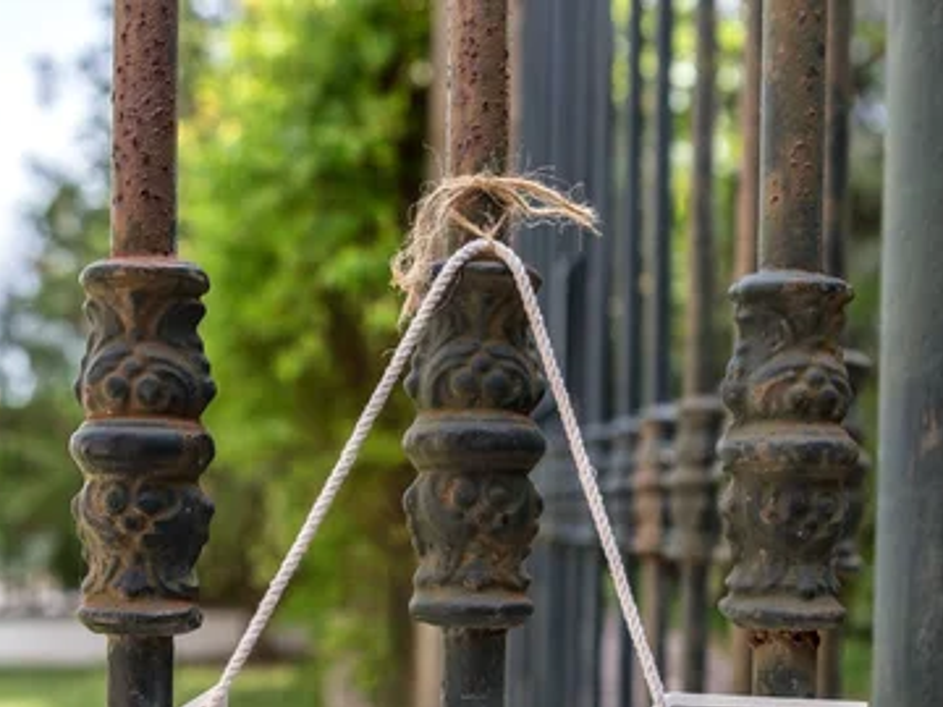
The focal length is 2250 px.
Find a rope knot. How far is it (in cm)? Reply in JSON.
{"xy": [478, 223], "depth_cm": 90.3}
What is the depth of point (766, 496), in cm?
90.8
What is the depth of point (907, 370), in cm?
97.9
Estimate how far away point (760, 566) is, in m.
0.909
